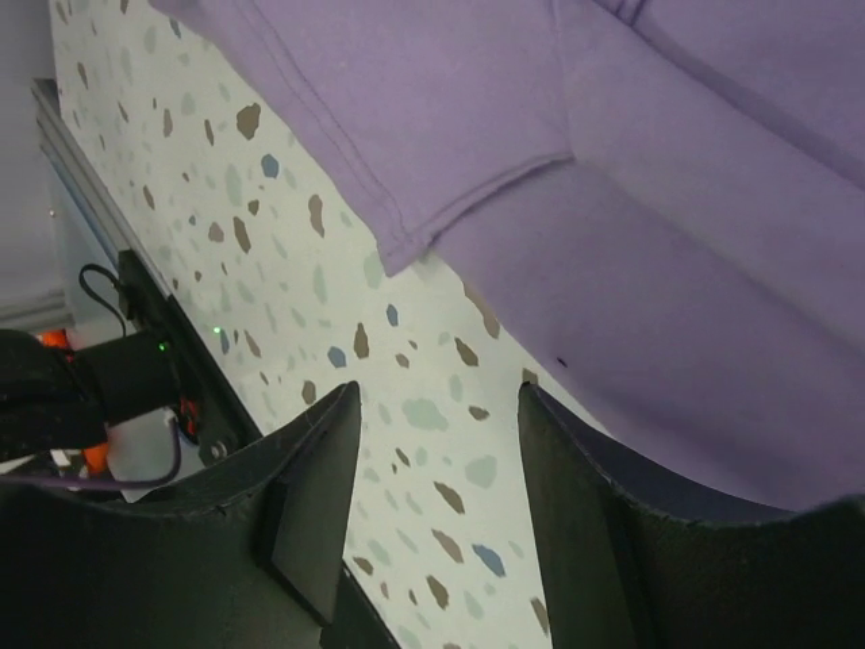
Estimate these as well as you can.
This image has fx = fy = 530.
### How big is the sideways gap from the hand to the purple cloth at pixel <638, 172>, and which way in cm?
right: 5.2

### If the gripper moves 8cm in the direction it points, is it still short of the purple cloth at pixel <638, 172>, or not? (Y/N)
N

